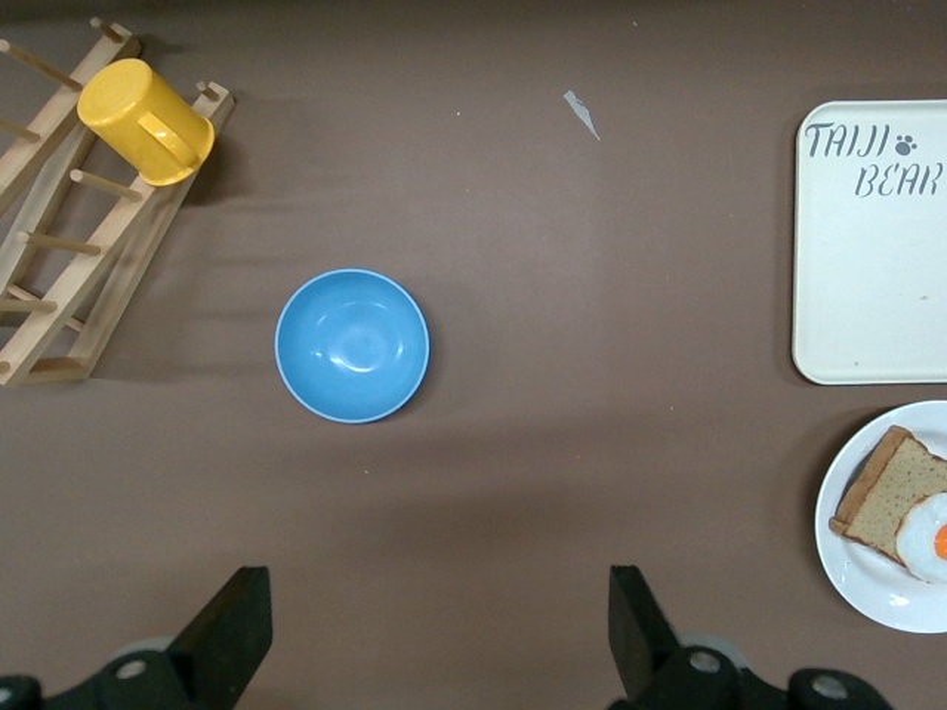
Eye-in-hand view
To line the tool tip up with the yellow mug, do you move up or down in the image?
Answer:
Up.
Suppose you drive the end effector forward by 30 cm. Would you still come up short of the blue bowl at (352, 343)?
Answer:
Yes.
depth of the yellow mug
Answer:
Approximately 42.1 cm.
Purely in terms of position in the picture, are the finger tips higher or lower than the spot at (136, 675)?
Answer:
Higher.
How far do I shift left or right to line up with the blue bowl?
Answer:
Left by 10.7 cm.
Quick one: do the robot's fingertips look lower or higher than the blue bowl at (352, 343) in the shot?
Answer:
Lower.
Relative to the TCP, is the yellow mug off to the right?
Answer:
No.
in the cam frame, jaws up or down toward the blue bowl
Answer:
Up.
